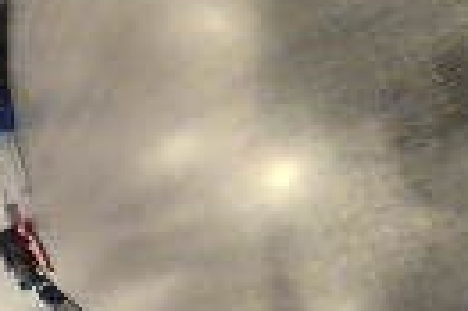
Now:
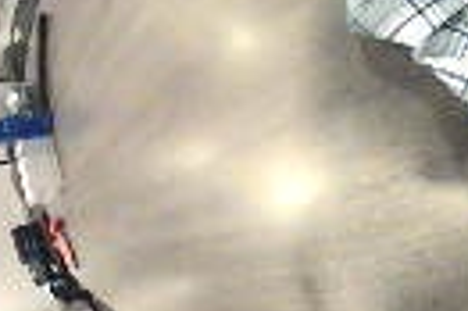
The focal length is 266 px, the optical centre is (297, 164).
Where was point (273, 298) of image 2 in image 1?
[250, 304]
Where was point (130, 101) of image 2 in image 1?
[84, 86]
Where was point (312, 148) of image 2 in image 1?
[284, 120]
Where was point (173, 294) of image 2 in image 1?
[145, 300]
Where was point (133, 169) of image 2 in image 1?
[92, 162]
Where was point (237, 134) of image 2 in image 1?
[195, 109]
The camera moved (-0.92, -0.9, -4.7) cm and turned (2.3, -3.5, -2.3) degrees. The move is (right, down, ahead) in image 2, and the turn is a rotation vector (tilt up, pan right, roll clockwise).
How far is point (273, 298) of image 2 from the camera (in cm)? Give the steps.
Same point in image 1: (250, 304)
Lens distortion: too large to triangulate
Estimated depth ≈ 28.2 cm
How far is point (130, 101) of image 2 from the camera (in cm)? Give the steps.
Same point in image 1: (84, 86)
Lens distortion: too large to triangulate
Estimated depth ≈ 35.2 cm
